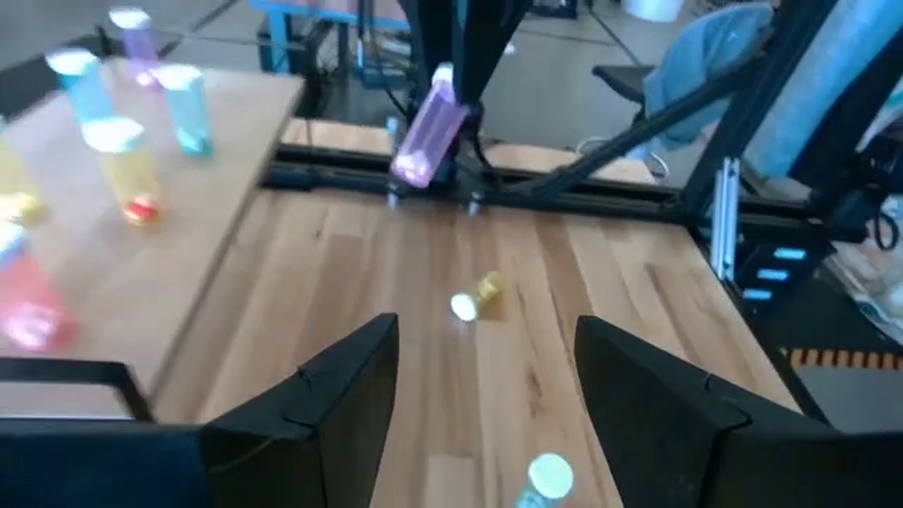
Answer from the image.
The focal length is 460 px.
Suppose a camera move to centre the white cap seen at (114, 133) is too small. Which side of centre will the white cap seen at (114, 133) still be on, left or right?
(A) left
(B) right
(A)
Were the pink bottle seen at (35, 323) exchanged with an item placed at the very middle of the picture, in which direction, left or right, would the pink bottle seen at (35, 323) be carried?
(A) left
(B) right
(B)
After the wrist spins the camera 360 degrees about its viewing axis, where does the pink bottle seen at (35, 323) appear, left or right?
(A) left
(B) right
(A)
